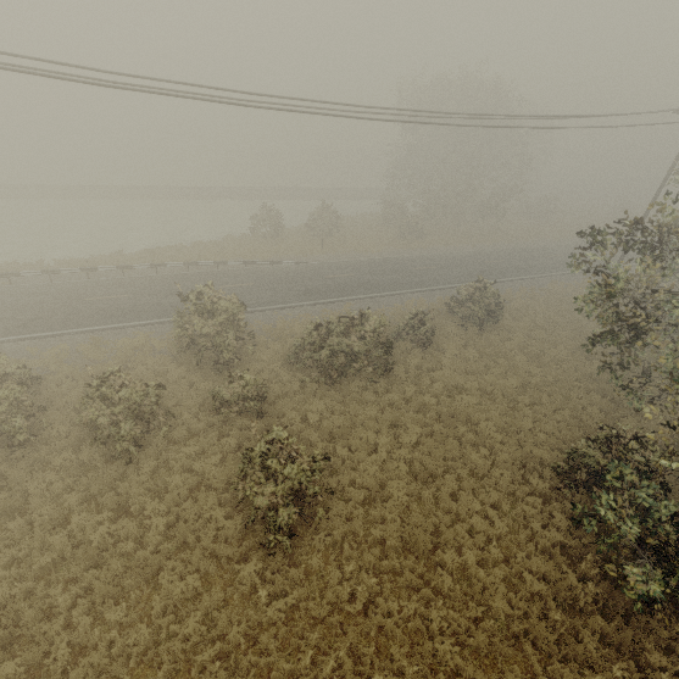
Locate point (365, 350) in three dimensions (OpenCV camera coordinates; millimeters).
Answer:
(1212, 500, 17803)

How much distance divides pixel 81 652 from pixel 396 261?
29.2 meters

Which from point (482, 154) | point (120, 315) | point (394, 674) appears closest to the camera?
point (394, 674)

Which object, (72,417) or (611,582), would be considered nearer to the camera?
(611,582)

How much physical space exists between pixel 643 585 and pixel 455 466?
19.9ft

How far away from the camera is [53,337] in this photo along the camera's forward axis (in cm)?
1986

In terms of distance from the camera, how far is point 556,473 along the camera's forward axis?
44.9ft

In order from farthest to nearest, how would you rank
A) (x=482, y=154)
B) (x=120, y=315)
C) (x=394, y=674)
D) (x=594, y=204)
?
(x=594, y=204)
(x=482, y=154)
(x=120, y=315)
(x=394, y=674)

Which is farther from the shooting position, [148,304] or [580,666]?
[148,304]

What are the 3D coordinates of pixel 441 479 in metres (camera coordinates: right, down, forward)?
(3.43, 4.66, 12.78)

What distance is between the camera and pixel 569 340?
21.3 meters

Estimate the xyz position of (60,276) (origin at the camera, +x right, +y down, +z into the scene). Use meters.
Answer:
(-18.40, -4.20, 26.77)

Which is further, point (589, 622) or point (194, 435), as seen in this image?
point (194, 435)

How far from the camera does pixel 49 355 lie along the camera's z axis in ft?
58.8

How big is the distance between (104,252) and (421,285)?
83.4 feet

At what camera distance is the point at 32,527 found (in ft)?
37.3

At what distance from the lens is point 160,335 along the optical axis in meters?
20.6

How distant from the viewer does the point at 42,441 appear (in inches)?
555

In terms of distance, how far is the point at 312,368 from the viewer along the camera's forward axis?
58.1 ft

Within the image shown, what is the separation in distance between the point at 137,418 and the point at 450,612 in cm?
1138
